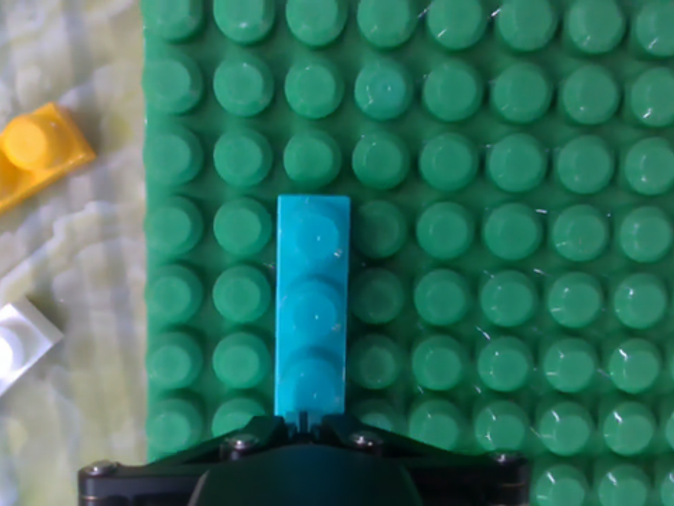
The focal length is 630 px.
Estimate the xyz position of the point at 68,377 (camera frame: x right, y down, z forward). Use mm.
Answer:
(-150, 69, 351)

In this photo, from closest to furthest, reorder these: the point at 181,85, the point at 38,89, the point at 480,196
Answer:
the point at 181,85 → the point at 480,196 → the point at 38,89

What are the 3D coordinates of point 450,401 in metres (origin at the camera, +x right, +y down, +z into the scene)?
(0.055, 0.072, 0.311)

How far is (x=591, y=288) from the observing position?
303 mm

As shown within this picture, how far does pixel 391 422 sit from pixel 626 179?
0.159 metres

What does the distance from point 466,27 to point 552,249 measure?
0.361ft

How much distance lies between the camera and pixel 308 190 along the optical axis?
0.956 feet

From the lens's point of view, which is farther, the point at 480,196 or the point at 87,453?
the point at 87,453

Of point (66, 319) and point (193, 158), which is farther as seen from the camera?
point (66, 319)

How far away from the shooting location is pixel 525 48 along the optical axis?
0.945ft

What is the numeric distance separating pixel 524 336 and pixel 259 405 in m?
0.131

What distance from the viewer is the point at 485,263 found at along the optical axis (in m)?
0.305

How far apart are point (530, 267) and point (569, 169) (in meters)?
0.049

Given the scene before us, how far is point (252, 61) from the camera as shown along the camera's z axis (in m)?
0.279

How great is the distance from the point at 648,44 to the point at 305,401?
22.0cm

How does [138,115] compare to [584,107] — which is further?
[138,115]

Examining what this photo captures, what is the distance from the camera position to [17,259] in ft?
1.116

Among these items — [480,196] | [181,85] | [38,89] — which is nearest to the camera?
[181,85]

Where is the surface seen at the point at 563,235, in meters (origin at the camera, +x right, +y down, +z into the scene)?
(0.105, -0.008, 0.300)

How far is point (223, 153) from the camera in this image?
28.1cm

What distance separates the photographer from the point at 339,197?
10.59 inches

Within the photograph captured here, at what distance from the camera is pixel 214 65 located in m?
0.283

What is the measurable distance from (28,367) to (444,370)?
226 millimetres
